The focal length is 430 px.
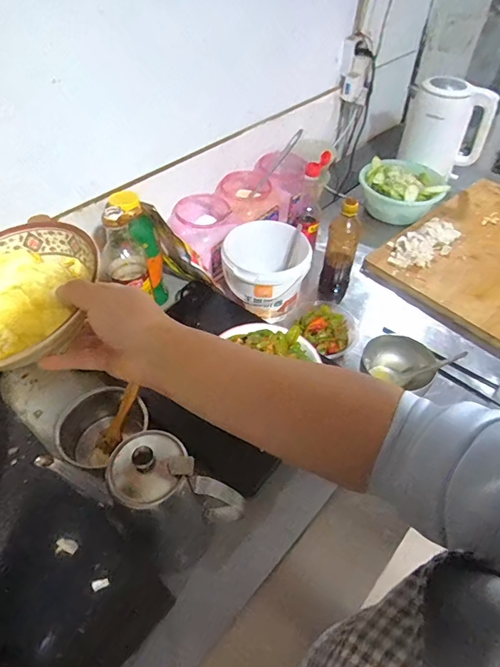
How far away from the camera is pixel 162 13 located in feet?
4.096

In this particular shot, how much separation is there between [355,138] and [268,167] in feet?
1.291

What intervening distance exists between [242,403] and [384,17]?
1.170 m

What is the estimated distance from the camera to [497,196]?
1.170m

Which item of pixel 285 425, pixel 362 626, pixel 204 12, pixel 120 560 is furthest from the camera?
pixel 204 12

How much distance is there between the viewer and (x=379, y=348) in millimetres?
795

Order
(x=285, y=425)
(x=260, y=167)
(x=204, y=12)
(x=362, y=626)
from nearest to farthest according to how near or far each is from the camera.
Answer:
(x=362, y=626), (x=285, y=425), (x=260, y=167), (x=204, y=12)

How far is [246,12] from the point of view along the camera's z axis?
3.877 feet

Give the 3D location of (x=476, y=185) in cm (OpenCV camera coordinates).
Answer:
(61.6, -40.2, 116.6)

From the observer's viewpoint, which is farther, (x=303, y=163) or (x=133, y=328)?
(x=303, y=163)

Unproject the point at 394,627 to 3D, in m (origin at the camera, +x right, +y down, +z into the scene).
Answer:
(0.089, 0.182, 0.265)

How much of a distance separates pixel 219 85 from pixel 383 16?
55.6 centimetres

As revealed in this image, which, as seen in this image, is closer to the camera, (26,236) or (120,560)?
(26,236)

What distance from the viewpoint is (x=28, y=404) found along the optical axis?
2.402 ft

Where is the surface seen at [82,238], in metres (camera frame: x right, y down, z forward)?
(-0.166, -0.094, 0.424)

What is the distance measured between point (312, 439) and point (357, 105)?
1.086m

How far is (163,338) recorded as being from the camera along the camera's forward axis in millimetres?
327

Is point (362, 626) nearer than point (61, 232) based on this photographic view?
Yes

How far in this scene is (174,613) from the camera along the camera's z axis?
0.544 m

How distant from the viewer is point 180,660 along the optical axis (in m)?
0.527

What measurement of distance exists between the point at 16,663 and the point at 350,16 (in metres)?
1.344

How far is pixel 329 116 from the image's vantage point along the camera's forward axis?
1.184m

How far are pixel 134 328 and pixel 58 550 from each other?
33.2 centimetres
